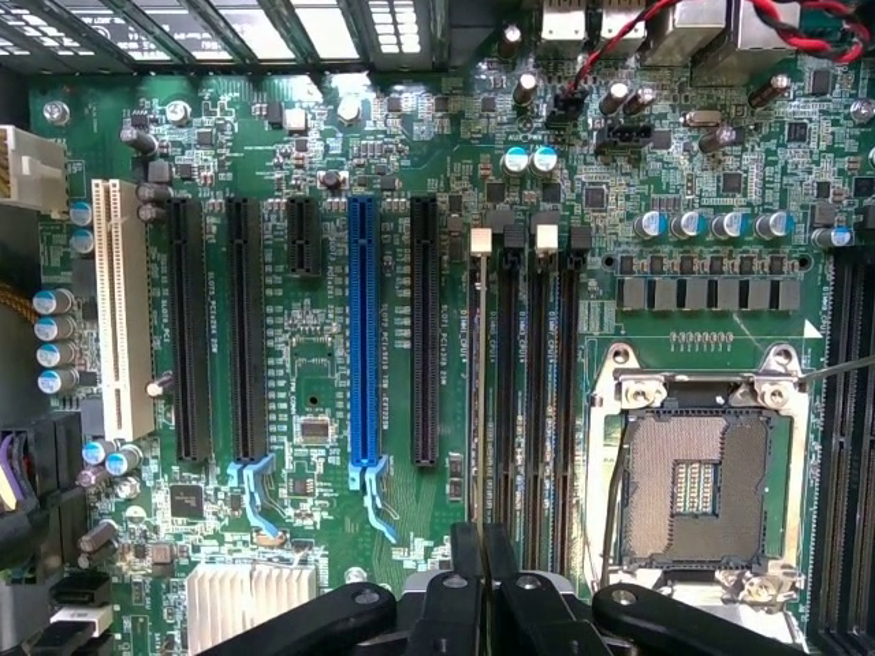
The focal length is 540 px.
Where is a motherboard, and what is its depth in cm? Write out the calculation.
Pixel: (362, 313)
Endpoints: (42, 352), (831, 336)
Span in the image = √((831 - 42)² + (352 - 336)²) = 789 px
Real span ≈ 27.4 cm
Depth = focal length · real span / span in the image = 540 · 27.4 / 789 = 18.8 cm
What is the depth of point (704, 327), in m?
0.19
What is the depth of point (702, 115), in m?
0.18
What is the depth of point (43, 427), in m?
0.18
